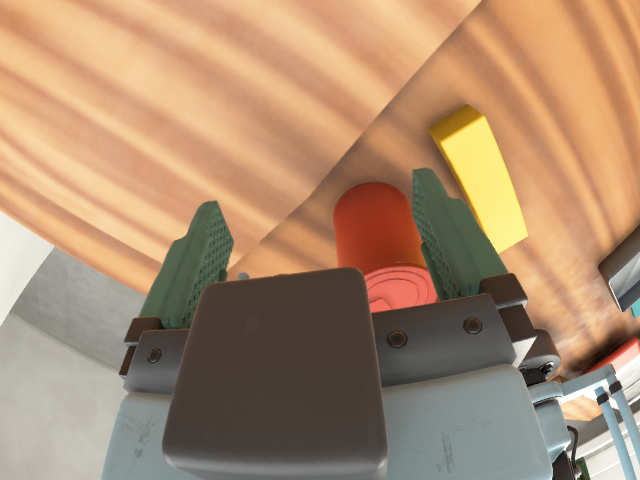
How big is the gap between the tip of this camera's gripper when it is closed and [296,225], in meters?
0.099

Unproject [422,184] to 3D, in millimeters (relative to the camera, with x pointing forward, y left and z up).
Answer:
(132, -44, 24)

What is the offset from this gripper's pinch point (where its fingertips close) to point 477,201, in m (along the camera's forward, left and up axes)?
(0.051, -0.113, 0.011)

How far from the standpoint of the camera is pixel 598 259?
289 millimetres

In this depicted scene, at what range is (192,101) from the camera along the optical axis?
0.579 ft

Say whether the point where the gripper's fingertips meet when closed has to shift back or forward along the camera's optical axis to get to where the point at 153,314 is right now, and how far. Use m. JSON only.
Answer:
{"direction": "back", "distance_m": 0.060}

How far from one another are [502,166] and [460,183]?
33 mm

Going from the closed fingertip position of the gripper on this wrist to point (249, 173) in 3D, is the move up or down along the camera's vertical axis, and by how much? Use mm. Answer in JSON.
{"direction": "up", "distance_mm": 29}

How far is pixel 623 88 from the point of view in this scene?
0.540 feet

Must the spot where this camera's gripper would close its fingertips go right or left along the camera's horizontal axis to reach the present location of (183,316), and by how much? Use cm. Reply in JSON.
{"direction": "left", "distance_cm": 4.5}

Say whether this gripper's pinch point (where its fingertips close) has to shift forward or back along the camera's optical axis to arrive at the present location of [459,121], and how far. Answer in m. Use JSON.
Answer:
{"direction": "forward", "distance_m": 0.025}

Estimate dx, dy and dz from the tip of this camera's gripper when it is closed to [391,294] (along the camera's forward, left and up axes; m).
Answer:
(0.023, -0.043, -0.047)

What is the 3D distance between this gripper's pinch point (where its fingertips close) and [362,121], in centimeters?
7.1

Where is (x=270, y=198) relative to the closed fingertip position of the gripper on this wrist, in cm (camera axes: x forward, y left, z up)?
(6.5, 3.3, 1.3)

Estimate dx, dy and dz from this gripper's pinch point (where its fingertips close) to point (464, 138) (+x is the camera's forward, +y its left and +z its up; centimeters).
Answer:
(2.2, -9.1, 4.7)

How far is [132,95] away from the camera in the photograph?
17.0 centimetres

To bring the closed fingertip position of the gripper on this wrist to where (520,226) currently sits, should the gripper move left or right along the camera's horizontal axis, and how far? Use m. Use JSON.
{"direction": "right", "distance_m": 0.162}

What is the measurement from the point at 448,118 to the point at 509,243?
117 mm

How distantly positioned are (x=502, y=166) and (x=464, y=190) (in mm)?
32

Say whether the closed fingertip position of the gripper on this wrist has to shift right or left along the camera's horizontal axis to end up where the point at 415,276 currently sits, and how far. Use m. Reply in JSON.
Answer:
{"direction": "right", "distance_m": 0.054}
